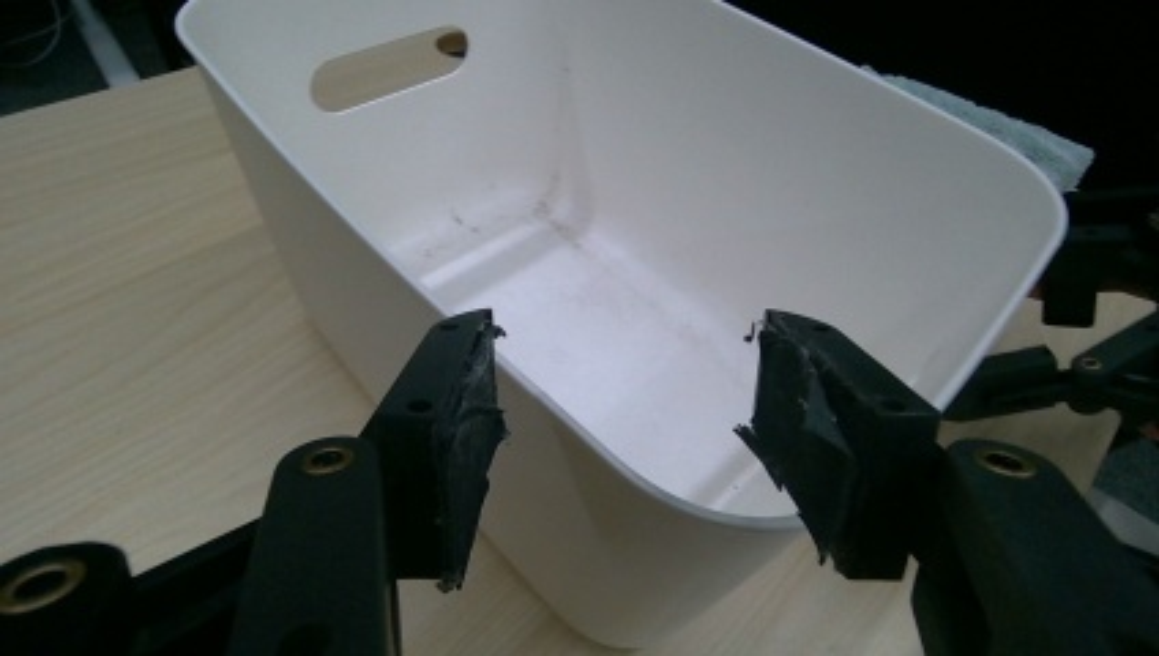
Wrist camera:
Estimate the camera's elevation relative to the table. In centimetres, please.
24.6 centimeters.
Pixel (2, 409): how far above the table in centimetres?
0.0 centimeters.
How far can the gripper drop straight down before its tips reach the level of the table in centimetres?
15.4 centimeters.
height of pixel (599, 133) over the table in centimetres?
5.5 centimeters.
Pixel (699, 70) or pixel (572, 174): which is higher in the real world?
Pixel (699, 70).
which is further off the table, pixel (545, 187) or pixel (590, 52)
Pixel (590, 52).
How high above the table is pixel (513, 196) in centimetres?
2.2 centimeters.
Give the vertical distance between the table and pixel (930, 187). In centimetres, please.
11.0 centimeters.
